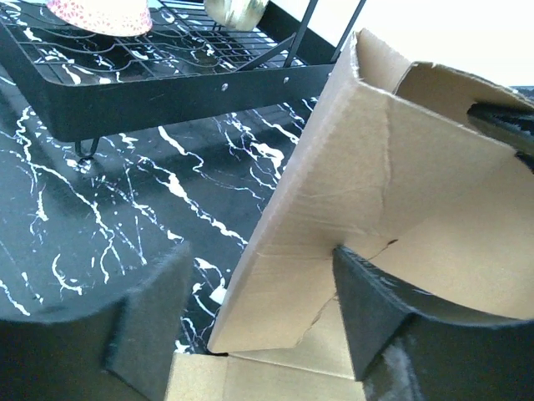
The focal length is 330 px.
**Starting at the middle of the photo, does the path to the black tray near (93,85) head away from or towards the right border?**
Away from

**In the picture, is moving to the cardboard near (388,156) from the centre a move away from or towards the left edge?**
Away from

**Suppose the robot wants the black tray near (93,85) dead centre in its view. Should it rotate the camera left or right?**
Left

